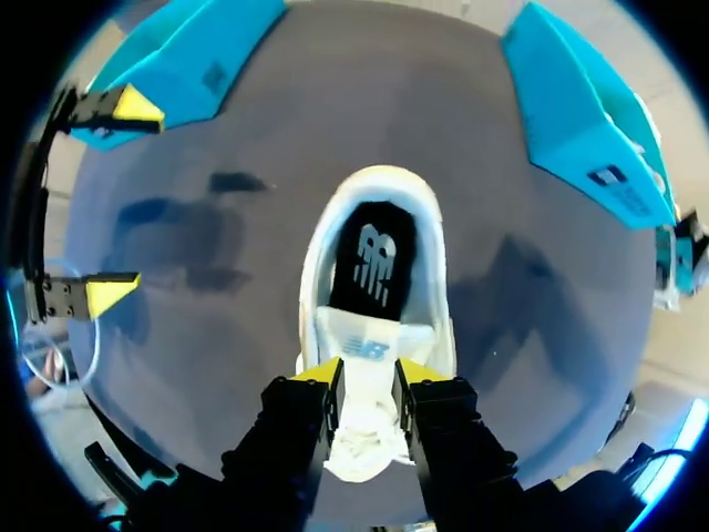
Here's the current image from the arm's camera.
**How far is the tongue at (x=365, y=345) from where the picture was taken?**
Approx. 12.9 cm

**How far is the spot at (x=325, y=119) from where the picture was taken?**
Approx. 21.0 cm

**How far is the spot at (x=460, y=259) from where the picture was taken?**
Approx. 22.5 cm

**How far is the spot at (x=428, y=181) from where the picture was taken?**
Approx. 22.0 cm

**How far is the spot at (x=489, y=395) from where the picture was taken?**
Approx. 23.4 cm

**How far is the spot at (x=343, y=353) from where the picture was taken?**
Approx. 13.0 cm

